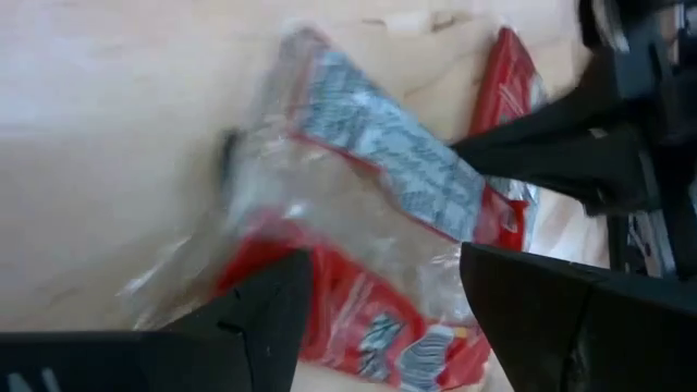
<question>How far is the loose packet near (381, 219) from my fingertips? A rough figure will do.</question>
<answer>approximately 3 cm</answer>
